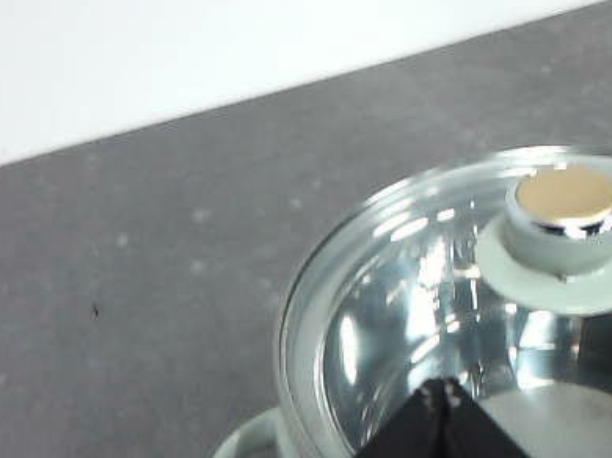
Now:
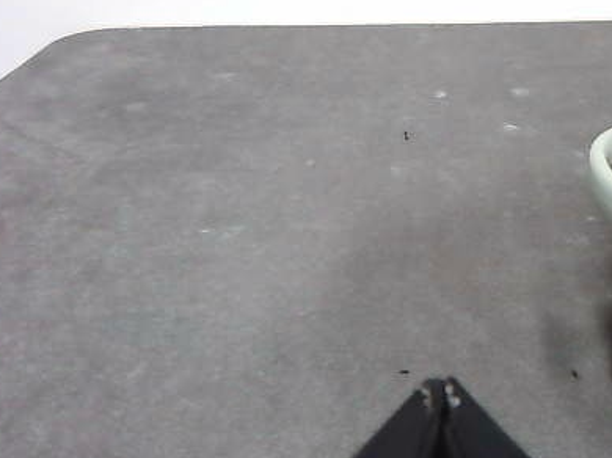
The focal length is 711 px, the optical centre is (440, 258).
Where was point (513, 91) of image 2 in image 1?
[194, 218]
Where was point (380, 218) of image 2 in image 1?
[87, 434]
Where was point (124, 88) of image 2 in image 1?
out of view
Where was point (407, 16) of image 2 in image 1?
[68, 139]
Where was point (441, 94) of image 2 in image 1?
[123, 243]
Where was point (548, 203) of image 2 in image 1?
[244, 357]
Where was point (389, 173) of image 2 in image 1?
[87, 369]
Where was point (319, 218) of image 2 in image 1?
[25, 456]
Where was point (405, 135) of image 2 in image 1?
[95, 312]
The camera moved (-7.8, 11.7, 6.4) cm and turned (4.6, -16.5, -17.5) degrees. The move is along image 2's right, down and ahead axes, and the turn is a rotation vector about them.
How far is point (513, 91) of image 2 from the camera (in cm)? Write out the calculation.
In image 1: (194, 218)
Lens distortion: small
Corrected for the turn = (194, 218) rotated by (-4.6, 16.5, 17.5) degrees = (419, 237)
Shift in y = 237 − 91 = 146 px
Pixels from centre = 237 − 258 = -21 px
Depth = (focal length × move down − pixels from centre × move ahead) ÷ shift = (711 × 11.7 − (-21) × 6.4) ÷ 146 = (8318.7 − (-134.4)) ÷ 146 = 8453.1 ÷ 146 = 57.9 cm
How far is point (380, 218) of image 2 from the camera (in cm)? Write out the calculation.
In image 1: (87, 434)
Lens distortion: small
Corrected for the turn = (87, 434) rotated by (-4.6, 16.5, 17.5) degrees = (269, 398)
Shift in y = 398 − 218 = 180 px
Pixels from centre = 398 − 258 = 140 px
Depth = (focal length × move down − pixels from centre × move ahead) ÷ shift = (711 × 11.7 − 140 × 6.4) ÷ 180 = (8318.7 − 896) ÷ 180 = 7422.7 ÷ 180 = 41.2 cm
